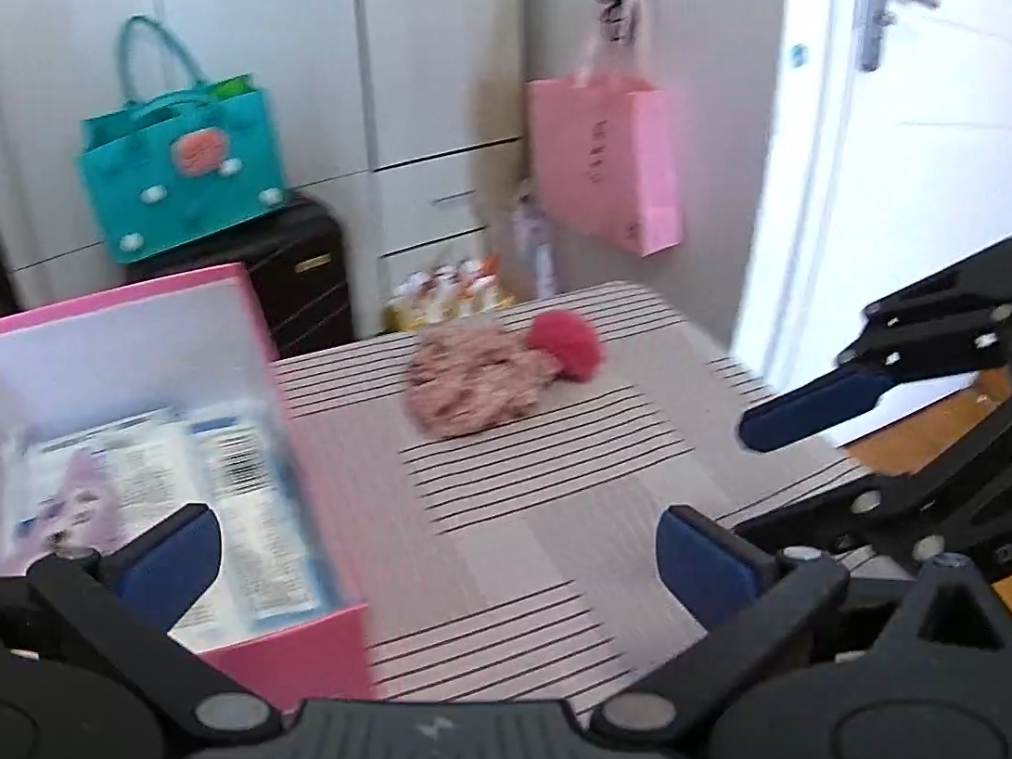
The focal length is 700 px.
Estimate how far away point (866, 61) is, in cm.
78.9
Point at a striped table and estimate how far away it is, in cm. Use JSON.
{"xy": [520, 521], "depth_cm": 39.9}
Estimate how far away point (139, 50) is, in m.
0.98
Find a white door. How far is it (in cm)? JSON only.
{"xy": [937, 56], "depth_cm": 83.3}
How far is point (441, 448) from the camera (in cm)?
45.4
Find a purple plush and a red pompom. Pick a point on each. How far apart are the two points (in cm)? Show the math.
Purple plush: at (85, 493), depth: about 36.4 cm
Red pompom: at (568, 344), depth: about 49.2 cm
Gap across the image: about 31.2 cm
Depth gap = 49.2 - 36.4 = 12.8 cm
Total distance = sqrt(gap across the image^2 + depth gap^2) = sqrt(31.2^2 + 12.8^2) = 33.7 cm
